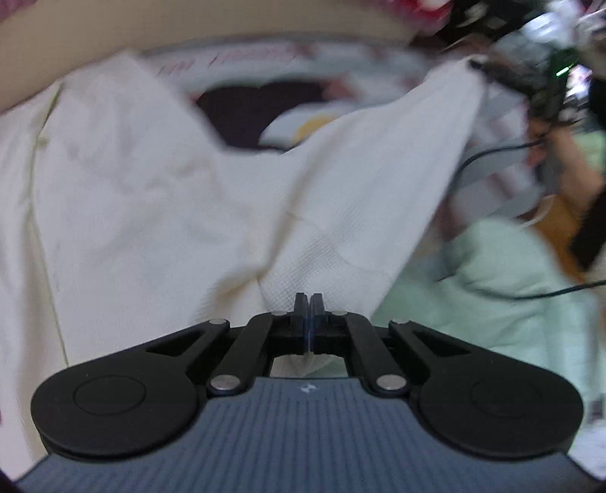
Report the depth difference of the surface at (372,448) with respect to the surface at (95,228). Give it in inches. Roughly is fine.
about -6 inches
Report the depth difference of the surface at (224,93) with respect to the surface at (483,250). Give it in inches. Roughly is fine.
about 4 inches
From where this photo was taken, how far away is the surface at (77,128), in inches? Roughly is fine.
about 10 inches
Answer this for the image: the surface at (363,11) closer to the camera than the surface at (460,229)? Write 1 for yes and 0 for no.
0
